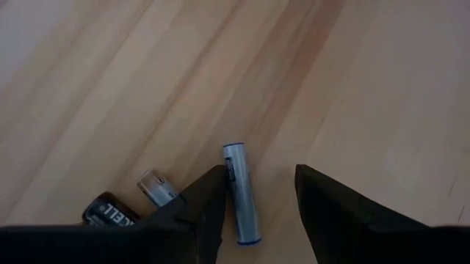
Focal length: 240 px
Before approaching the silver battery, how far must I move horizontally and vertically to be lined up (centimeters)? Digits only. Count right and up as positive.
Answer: (-0.8, -0.3)
